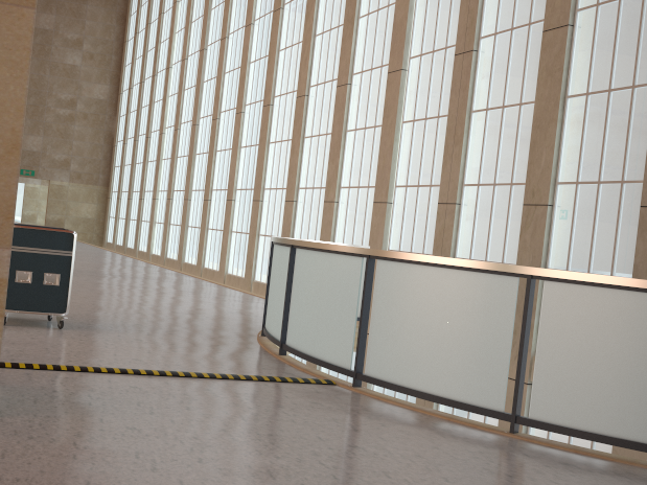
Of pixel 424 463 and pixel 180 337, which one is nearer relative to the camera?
pixel 424 463

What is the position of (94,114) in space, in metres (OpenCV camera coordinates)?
(-15.27, -8.55, 60.78)

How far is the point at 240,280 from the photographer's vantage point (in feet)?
114

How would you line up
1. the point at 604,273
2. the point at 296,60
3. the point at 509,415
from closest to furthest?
the point at 509,415 → the point at 604,273 → the point at 296,60

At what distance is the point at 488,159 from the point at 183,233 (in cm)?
2433

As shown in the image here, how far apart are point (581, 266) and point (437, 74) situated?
743 cm

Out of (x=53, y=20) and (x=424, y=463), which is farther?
(x=53, y=20)

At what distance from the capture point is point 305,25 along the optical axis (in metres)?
31.0

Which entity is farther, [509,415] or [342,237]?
[342,237]

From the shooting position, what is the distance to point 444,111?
22551 mm

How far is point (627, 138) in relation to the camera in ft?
54.8

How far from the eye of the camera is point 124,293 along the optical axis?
22014 mm

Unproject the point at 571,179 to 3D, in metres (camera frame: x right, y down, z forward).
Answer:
(4.68, -1.20, 18.03)

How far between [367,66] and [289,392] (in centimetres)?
1738

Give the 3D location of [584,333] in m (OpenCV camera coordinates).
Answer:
(2.60, 0.91, 9.48)

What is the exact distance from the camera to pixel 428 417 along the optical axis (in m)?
10.3

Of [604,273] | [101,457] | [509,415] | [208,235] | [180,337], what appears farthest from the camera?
[208,235]

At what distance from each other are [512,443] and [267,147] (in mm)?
25056

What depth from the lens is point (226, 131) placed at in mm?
38630

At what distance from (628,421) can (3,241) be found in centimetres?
613

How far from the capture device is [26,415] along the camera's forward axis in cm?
796

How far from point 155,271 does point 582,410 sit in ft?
82.2

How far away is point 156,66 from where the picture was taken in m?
51.5
